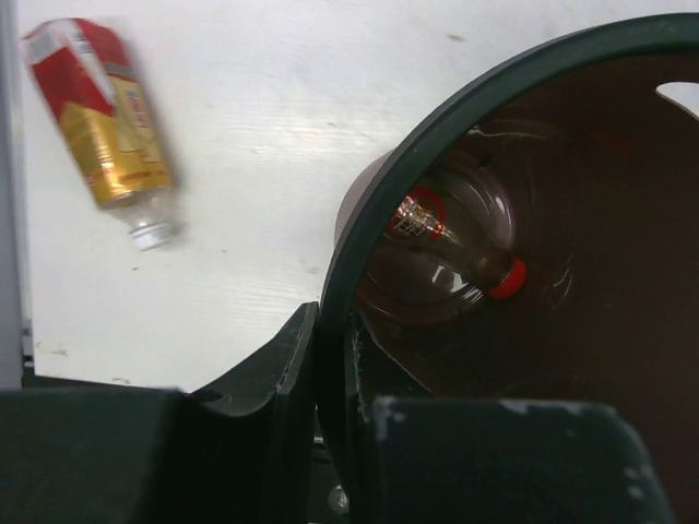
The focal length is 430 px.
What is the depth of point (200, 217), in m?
0.40
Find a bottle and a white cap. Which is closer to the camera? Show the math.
Bottle: pixel (76, 57), depth ~ 31.8 cm
White cap: pixel (149, 237), depth ~ 35.7 cm
Depths: 31.8 < 35.7
Closer: bottle
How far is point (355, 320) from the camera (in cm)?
12.6
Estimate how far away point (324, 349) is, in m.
0.10
